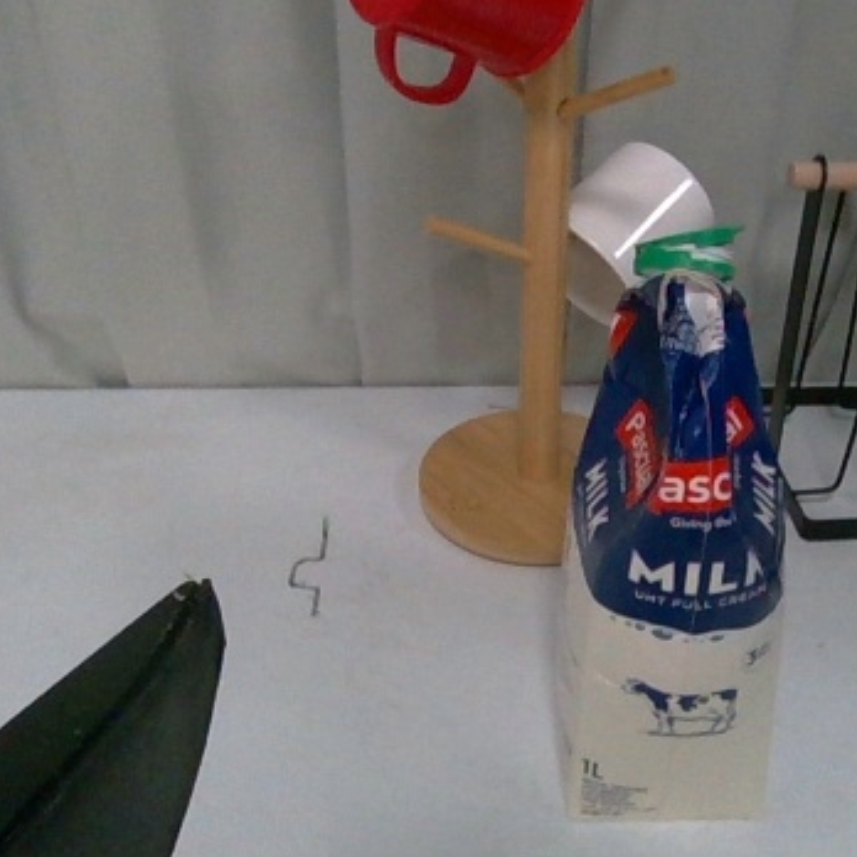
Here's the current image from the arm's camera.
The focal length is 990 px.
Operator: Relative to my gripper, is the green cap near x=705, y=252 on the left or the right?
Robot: I'd say right.
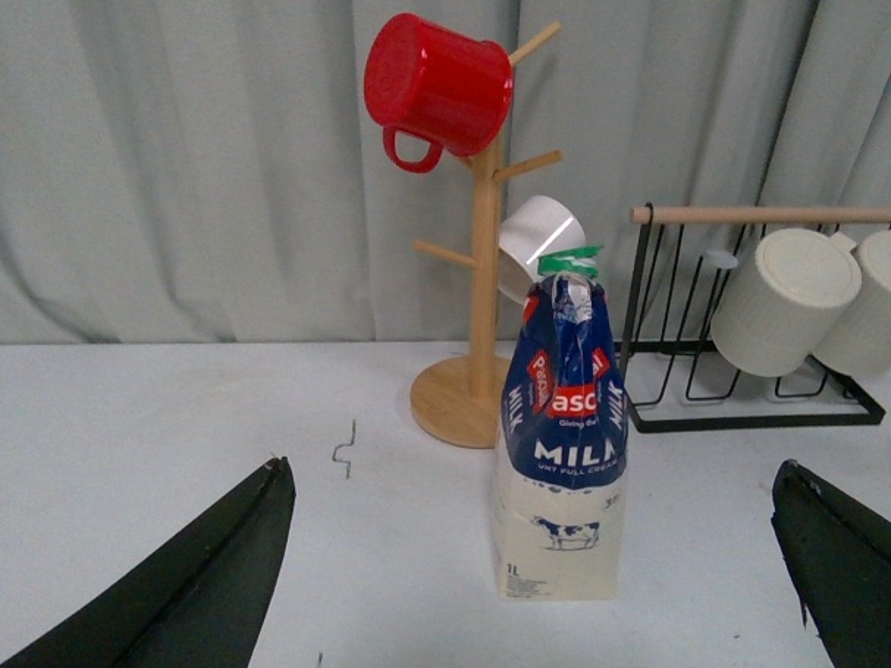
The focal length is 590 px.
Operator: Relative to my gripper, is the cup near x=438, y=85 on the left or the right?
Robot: I'd say left.
